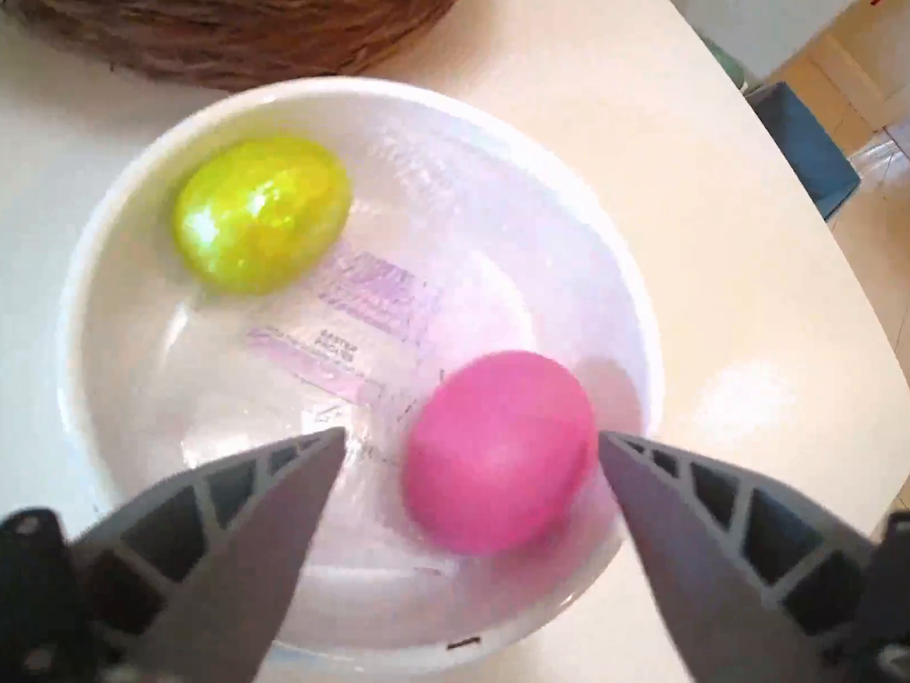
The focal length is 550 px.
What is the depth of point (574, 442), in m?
0.12
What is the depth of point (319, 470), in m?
0.11
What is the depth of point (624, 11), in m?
0.31
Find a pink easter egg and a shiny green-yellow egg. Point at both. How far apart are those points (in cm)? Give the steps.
Pink easter egg: at (497, 452), depth ≈ 11.7 cm
Shiny green-yellow egg: at (262, 213), depth ≈ 12.0 cm
Gap in the image plane ≈ 7.3 cm
Depth gap = 12.0 - 11.7 = 0.3 cm
Distance = sqrt(gap in the image plane^2 + depth gap^2) = sqrt(7.3^2 + 0.3^2) = 7.3 cm
